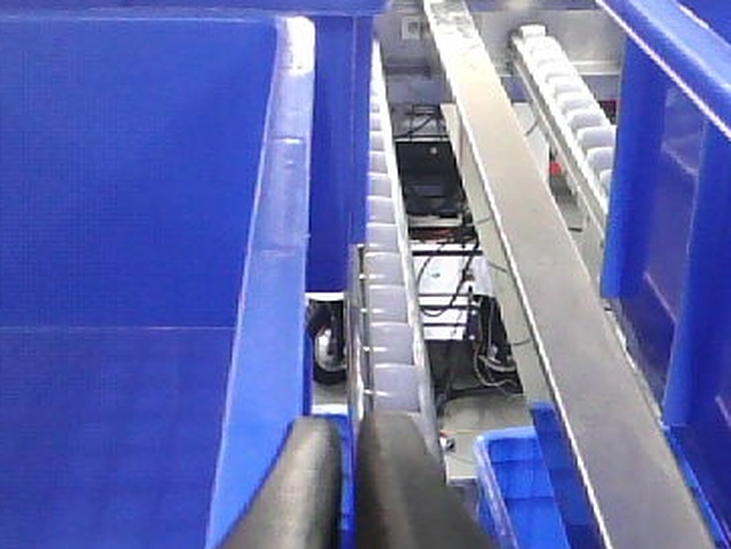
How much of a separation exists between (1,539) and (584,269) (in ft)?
0.99

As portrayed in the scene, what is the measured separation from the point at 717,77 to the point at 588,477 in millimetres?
150

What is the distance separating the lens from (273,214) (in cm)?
27.1

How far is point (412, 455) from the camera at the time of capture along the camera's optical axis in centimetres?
10.6

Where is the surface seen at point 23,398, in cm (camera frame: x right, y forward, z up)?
(-15.1, 44.3, -5.5)

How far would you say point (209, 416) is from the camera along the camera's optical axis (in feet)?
1.41

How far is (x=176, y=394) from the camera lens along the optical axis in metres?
0.44

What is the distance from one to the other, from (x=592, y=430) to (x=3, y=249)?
0.28 metres

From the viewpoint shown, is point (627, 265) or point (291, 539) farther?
point (627, 265)

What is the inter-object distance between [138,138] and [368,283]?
167mm

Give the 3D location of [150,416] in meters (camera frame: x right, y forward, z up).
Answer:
(-0.092, 0.429, -0.061)

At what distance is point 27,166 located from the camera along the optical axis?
0.44m

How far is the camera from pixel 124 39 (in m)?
0.42

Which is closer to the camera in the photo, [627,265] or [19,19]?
[19,19]

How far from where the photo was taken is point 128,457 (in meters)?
0.41

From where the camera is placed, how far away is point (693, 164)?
39.7cm

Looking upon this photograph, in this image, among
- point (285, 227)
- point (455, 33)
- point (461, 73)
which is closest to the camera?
point (285, 227)
